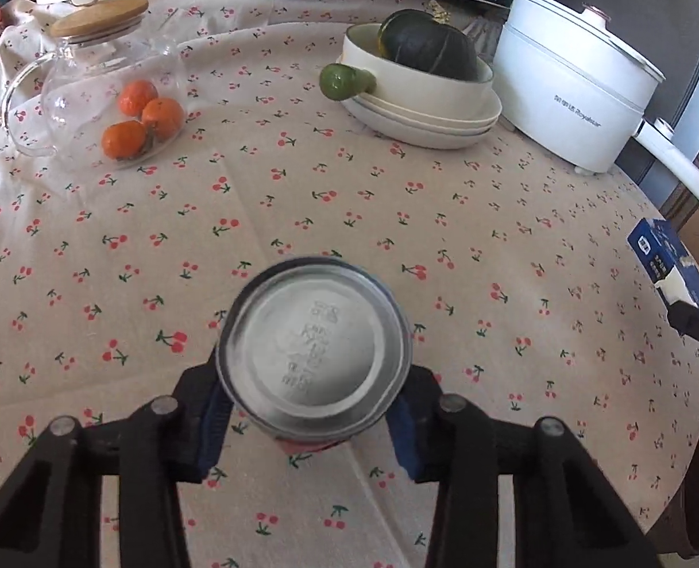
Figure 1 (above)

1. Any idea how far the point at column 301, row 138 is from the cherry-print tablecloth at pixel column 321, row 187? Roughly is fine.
61 millimeters.
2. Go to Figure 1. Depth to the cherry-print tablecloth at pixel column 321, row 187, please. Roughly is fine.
256 millimeters.
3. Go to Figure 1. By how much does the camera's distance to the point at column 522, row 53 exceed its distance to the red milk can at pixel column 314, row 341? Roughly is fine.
215 millimeters.
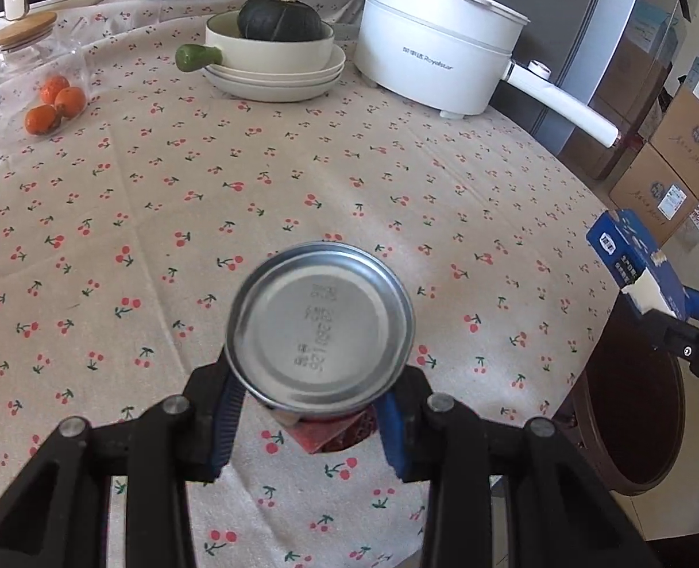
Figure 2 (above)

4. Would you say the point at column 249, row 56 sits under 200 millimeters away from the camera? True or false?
False.
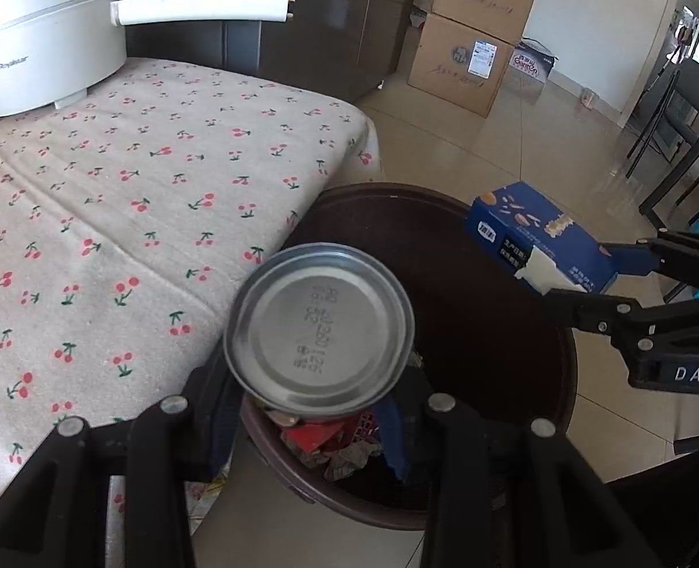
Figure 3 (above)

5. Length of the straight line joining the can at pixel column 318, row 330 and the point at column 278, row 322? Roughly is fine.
11 millimeters.
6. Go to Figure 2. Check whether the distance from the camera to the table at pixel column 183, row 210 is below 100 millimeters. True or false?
False.
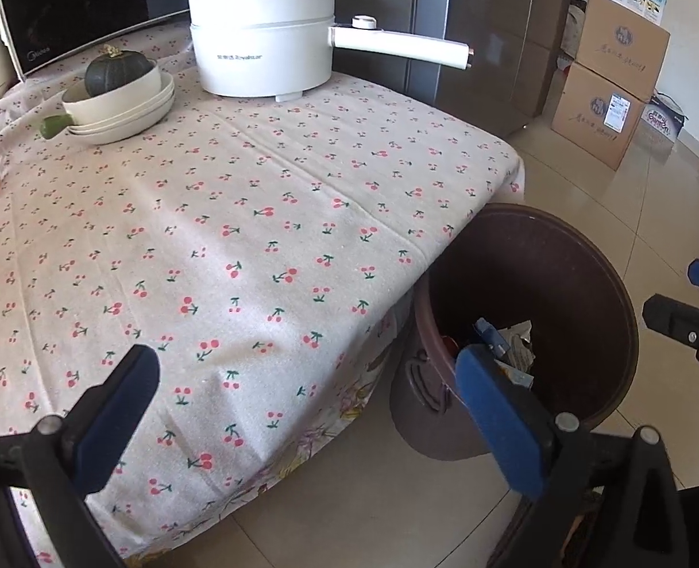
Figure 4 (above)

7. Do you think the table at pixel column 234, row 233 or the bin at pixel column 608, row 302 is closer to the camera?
The table.
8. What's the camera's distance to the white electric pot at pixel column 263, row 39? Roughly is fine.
366 millimeters.
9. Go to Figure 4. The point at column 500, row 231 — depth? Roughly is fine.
388 millimeters.
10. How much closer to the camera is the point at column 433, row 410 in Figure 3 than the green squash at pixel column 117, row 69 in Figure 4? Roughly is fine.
239 millimeters.
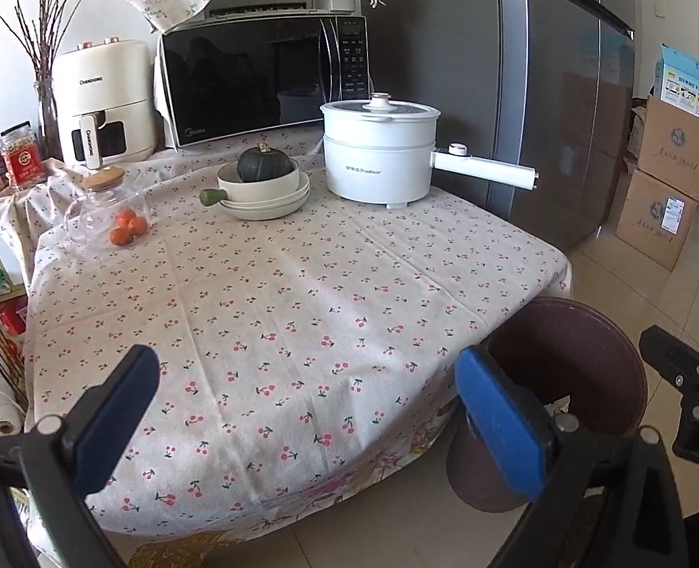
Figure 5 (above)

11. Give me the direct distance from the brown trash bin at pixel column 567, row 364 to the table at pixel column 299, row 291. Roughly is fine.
449 millimeters.
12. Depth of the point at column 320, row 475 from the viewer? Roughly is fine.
305 millimeters.
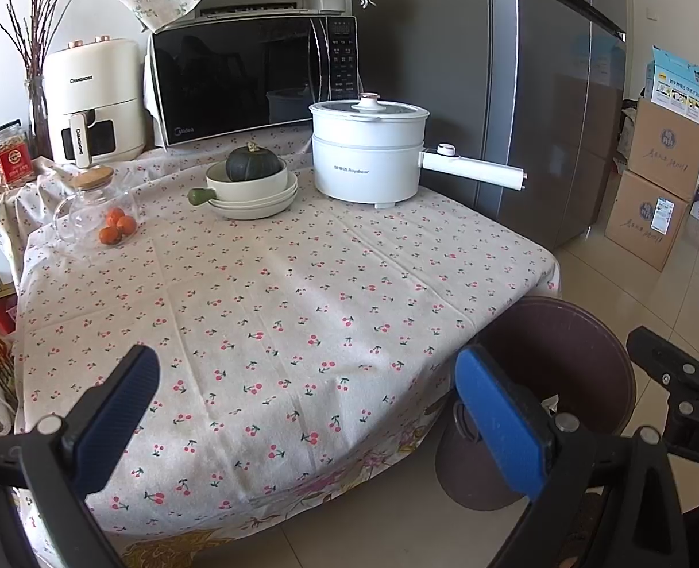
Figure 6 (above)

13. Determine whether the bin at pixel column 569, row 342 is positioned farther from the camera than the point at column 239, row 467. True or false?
True.
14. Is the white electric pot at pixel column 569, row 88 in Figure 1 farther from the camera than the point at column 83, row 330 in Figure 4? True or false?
True.
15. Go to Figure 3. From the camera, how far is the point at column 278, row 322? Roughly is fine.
94 millimeters.
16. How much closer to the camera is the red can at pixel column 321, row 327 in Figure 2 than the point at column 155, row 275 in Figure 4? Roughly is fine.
162 millimeters.
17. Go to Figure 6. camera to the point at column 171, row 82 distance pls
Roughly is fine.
524 millimeters.
